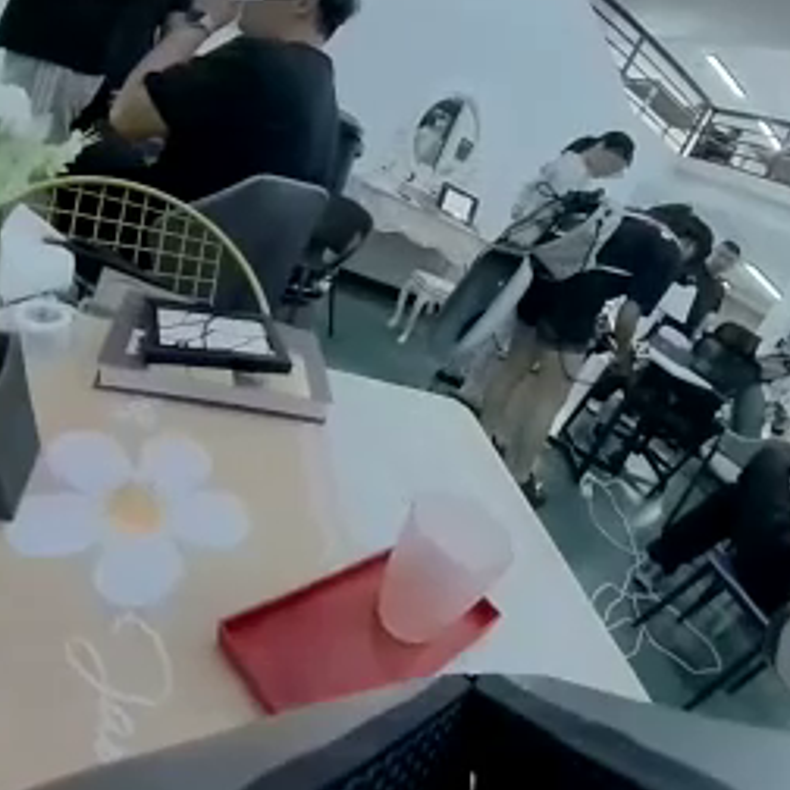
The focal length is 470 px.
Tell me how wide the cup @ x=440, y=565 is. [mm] 68
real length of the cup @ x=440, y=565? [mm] 112
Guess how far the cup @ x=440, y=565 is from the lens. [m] 0.295
